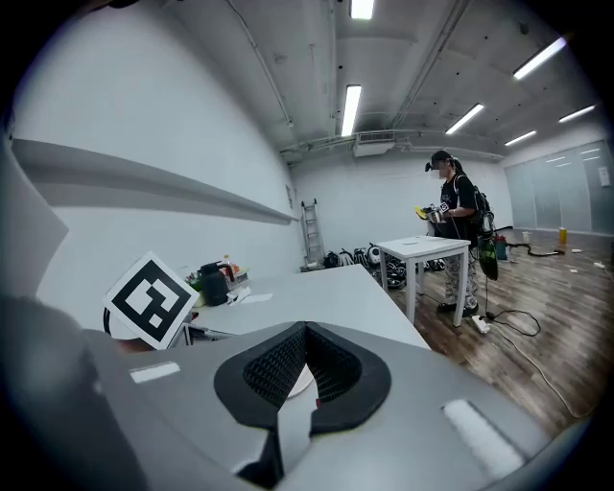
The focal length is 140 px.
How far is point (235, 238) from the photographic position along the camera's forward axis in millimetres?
1221

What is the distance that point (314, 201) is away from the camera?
3569mm

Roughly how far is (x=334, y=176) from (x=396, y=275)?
9.219ft

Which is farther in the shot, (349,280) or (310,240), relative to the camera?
(310,240)

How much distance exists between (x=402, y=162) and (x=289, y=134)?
3.022 metres

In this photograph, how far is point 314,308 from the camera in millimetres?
490

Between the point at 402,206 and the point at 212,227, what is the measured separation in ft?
13.130

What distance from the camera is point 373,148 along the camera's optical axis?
2911 millimetres

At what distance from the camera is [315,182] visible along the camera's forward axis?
359.6 centimetres

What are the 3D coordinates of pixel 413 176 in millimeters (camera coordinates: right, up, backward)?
(2824, 1896, -3144)

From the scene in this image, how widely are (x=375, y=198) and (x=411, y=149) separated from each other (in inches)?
65.24

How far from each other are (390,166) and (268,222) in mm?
3545

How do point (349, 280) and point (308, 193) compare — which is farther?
point (308, 193)

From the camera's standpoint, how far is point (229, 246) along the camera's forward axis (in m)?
1.119

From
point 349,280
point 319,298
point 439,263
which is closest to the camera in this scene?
point 319,298

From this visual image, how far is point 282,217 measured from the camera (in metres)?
2.582

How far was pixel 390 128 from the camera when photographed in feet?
8.930

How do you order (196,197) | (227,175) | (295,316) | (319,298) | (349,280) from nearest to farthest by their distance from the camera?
(295,316), (319,298), (349,280), (196,197), (227,175)

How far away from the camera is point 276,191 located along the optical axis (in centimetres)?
224.1

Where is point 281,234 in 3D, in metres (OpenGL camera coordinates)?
(-0.435, 0.224, -2.417)

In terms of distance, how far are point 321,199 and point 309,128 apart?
1.681 meters

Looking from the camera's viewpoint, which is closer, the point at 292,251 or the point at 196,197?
the point at 196,197

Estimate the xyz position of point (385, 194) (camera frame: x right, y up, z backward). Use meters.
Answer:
(1.990, 1.371, -3.324)
